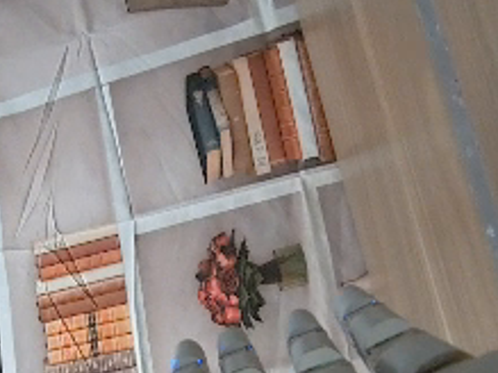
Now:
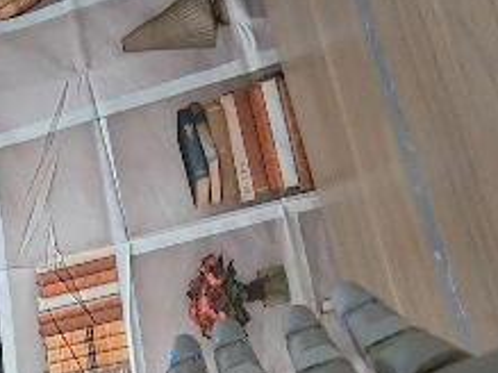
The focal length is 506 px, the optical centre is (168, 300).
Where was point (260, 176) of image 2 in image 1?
[276, 146]
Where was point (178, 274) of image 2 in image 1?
[186, 254]
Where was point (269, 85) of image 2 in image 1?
[287, 46]
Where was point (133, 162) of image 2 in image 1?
[137, 133]
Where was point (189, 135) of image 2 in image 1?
[199, 102]
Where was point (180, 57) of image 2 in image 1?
[190, 17]
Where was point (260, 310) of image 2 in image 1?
[276, 294]
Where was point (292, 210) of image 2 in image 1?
[310, 184]
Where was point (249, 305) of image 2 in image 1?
[263, 288]
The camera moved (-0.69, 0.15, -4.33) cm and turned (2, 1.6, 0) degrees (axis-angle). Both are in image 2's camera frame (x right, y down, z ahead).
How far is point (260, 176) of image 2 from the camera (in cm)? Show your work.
In image 1: (276, 146)
Lens distortion: small, but non-square pixels can throw off triangulation
Depth by eye ≈ 59.5 cm
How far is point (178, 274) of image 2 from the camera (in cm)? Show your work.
In image 1: (186, 254)
Lens distortion: small
Without the rotation = (186, 254) rotated by (-2, -1.6, 0) degrees = (172, 272)
Disparity in x = 172 − 178 = -6 px, too small to triangulate
Depth by eye ≈ 59.5 cm
